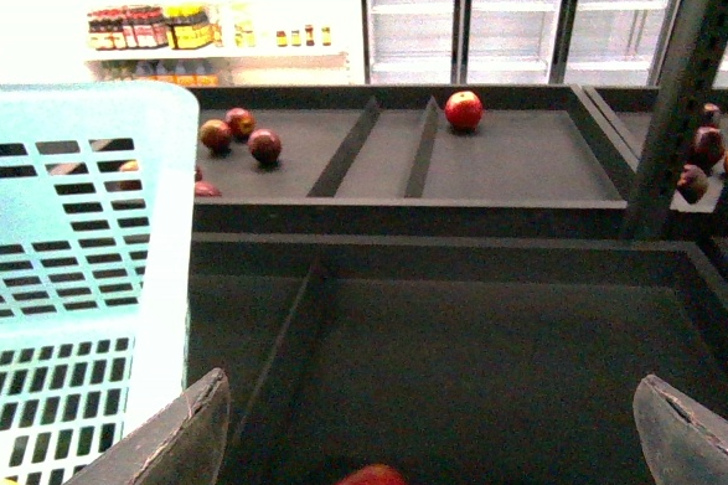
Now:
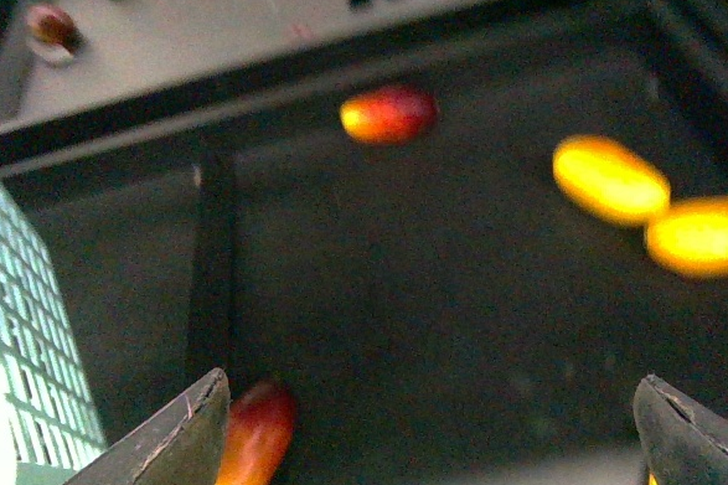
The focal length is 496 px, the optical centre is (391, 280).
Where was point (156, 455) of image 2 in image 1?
on the gripper
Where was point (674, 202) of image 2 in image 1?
hidden
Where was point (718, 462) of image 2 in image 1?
on the gripper
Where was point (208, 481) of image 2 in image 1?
on the gripper
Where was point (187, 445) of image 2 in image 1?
on the gripper
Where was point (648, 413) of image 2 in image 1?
on the gripper
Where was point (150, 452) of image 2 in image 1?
on the gripper
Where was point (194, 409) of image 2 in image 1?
on the gripper
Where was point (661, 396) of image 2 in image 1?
on the gripper
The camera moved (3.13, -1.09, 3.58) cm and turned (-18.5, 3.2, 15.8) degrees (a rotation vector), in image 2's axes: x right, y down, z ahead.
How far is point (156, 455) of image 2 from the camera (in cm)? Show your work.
Match in image 1: it moves with the camera, so can't triangulate
Depth ≈ 7.4 cm
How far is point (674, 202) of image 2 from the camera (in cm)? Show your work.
Match in image 1: hidden, so can't triangulate
Depth ≈ 54.8 cm
